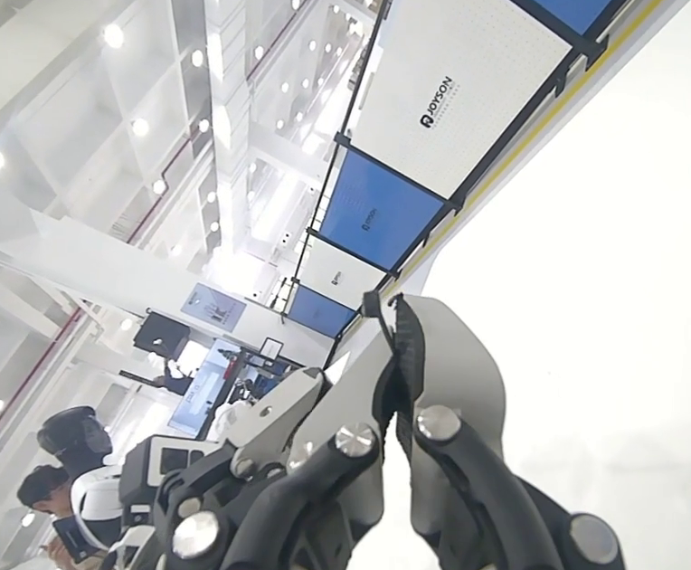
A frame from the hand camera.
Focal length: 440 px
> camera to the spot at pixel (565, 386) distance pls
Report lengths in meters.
I'd say 0.234 m.
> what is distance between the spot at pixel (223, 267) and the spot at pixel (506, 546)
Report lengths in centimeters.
Close to 751.6 cm.
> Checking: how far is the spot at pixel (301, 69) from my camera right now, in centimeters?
Its depth is about 786.6 cm.
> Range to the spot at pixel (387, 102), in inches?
About 108.1 in.
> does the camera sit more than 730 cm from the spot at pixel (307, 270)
no
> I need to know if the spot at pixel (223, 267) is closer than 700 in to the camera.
yes
